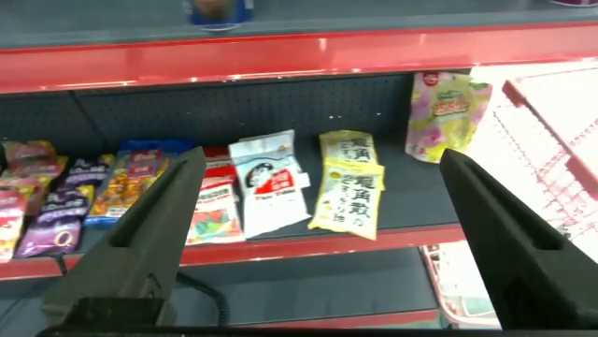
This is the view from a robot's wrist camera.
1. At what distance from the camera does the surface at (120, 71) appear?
30.6 centimeters.
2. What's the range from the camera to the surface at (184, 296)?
92.8 centimeters.
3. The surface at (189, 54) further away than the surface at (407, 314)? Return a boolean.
False
